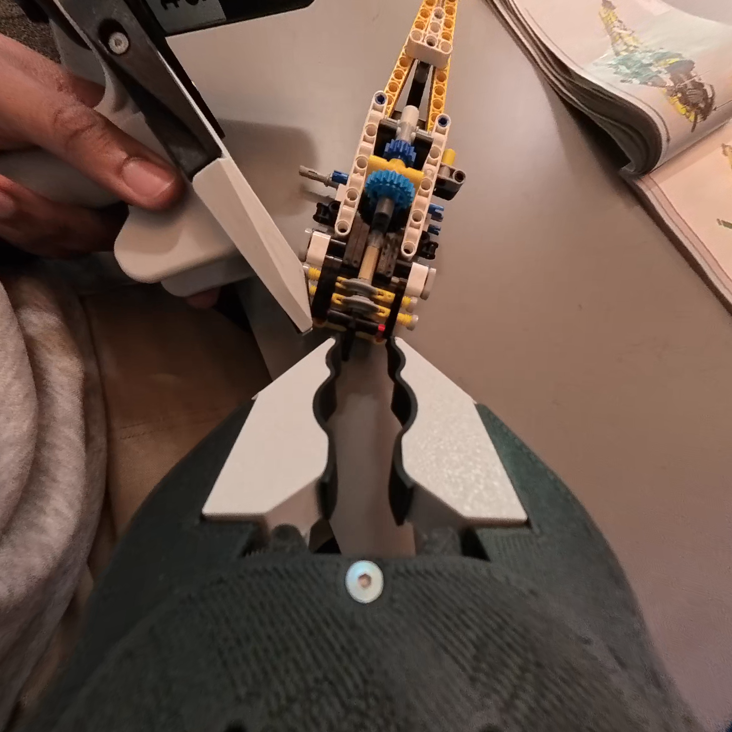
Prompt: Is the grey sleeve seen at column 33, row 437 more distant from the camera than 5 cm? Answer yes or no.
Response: Yes

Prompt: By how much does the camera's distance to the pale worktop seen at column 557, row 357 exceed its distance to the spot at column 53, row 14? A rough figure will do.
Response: 7 cm

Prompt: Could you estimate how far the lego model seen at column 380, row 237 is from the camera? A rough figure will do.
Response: 14 cm

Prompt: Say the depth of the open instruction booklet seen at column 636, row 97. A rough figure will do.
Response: 20 cm

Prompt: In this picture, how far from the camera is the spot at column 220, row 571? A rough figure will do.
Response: 5 cm

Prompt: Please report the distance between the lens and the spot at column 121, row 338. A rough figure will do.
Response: 18 cm

